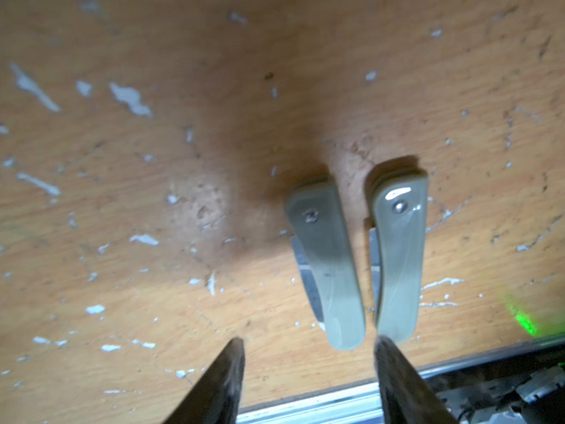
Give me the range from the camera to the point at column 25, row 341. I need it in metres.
approximately 0.128 metres
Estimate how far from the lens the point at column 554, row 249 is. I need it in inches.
approximately 4.5 inches
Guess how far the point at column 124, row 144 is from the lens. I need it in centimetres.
approximately 8.0 centimetres
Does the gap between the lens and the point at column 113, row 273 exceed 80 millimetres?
yes
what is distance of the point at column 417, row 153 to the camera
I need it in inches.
approximately 3.3 inches
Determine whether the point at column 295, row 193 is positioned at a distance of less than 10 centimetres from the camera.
yes
